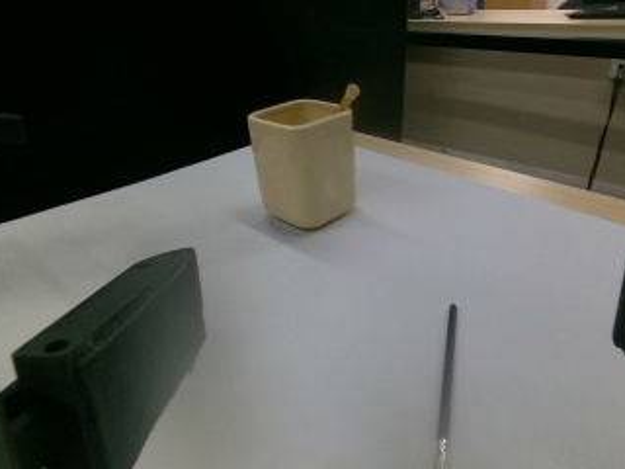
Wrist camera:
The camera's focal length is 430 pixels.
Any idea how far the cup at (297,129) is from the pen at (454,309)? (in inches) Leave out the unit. 8.0
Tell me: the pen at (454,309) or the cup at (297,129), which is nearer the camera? pen
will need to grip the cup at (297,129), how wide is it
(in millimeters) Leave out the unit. 97
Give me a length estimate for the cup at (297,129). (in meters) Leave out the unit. 0.139
